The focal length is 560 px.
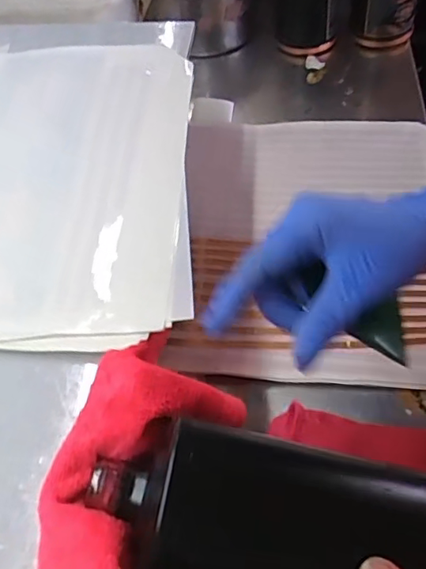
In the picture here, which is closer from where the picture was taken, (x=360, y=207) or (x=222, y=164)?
(x=360, y=207)

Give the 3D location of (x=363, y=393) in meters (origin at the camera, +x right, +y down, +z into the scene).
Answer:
(0.114, 0.081, 0.435)

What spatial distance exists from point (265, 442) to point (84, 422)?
9.2 cm

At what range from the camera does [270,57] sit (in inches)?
28.27

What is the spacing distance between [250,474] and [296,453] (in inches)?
1.05

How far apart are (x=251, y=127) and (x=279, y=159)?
5.3cm

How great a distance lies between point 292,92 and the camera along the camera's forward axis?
64.4 cm

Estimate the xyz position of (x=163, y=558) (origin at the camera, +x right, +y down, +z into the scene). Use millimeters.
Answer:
(-22, 119, 260)

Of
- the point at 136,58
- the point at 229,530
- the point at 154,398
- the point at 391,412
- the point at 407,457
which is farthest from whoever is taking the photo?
the point at 136,58

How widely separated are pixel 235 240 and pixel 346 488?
0.28 meters

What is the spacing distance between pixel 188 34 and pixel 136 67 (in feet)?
0.23

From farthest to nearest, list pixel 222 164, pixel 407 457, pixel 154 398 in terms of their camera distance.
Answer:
pixel 222 164 → pixel 407 457 → pixel 154 398

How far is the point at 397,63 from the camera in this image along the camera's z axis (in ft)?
2.23

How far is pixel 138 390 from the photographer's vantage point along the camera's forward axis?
29.9 centimetres

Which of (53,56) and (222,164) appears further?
(222,164)

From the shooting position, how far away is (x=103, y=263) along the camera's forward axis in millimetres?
365

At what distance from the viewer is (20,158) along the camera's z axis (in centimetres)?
45.0

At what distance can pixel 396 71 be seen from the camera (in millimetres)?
674

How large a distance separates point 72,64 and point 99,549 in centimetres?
40.4

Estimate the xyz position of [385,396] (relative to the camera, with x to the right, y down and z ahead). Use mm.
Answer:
(129, 83, 431)

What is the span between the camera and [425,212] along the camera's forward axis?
1.012 ft

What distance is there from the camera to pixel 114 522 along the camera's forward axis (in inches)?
10.61

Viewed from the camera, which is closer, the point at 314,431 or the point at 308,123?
the point at 314,431
